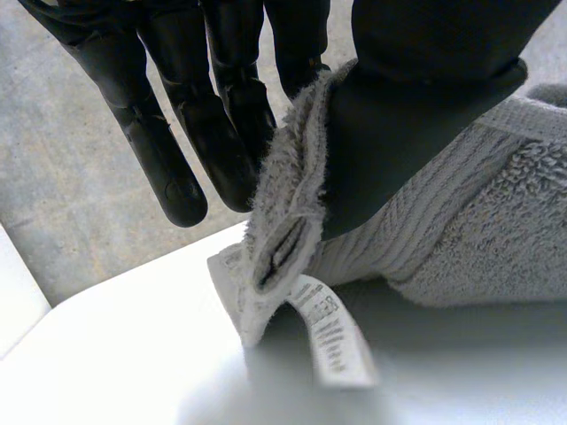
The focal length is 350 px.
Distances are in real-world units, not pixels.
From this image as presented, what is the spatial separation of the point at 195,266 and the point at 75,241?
0.252 m

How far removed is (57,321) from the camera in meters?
0.460

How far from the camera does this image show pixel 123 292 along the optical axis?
46.5 centimetres

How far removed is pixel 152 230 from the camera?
58.7cm

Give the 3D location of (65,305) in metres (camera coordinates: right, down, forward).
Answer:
(-0.334, 0.138, 0.526)

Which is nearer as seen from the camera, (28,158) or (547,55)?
(28,158)

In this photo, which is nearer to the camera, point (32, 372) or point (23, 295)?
point (32, 372)

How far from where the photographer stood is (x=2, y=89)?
50.5 cm

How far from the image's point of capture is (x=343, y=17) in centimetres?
61.5

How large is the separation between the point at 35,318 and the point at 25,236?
132mm

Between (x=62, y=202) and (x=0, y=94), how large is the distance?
174 millimetres

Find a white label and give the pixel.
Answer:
[332,340]

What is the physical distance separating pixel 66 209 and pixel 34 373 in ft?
0.966

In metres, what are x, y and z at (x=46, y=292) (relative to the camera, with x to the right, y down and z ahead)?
(-0.385, 0.125, 0.557)

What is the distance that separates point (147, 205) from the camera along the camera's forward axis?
579mm

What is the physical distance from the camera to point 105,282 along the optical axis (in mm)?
561

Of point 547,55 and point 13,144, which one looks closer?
point 13,144

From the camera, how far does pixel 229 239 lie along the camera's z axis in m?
0.533
